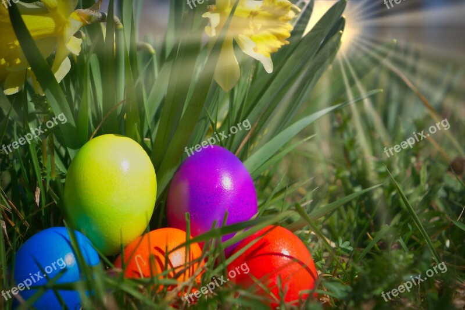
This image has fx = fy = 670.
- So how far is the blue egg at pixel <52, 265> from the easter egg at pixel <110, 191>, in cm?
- ~4.5 centimetres
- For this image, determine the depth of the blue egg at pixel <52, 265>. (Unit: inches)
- ~12.4 inches
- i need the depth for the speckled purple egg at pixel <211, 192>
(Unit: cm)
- ~34.6 centimetres
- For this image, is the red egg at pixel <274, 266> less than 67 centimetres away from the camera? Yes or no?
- yes
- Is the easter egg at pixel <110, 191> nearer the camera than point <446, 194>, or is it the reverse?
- the easter egg at pixel <110, 191>
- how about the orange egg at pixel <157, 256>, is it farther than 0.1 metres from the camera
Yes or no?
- yes
